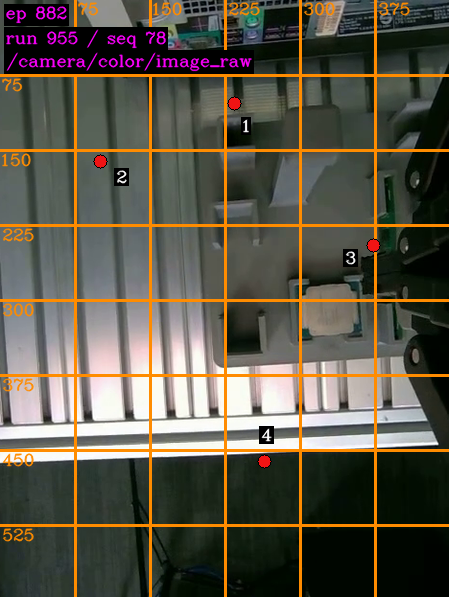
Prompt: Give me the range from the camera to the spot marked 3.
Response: 13.2 in.

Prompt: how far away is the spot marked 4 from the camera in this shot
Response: 46.9 in.

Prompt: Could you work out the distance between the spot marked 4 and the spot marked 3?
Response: 40.2 in.

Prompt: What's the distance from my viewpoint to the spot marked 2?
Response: 13.9 in.

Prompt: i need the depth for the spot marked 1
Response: 13.6 in.

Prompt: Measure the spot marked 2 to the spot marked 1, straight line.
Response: 5.3 in.

